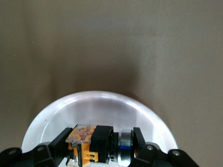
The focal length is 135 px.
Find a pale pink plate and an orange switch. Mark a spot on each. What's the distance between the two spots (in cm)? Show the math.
Pale pink plate: pixel (101, 104), depth ≈ 15.5 cm
Orange switch: pixel (91, 143), depth ≈ 12.2 cm
Difference across the image ≈ 3.1 cm
Depth difference = 15.5 - 12.2 = 3.3 cm
Total distance = sqrt(difference across the image^2 + depth difference^2) = sqrt(3.1^2 + 3.3^2) = 4.5 cm
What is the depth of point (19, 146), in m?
0.179
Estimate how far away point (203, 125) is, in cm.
15.9
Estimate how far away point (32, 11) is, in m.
0.150
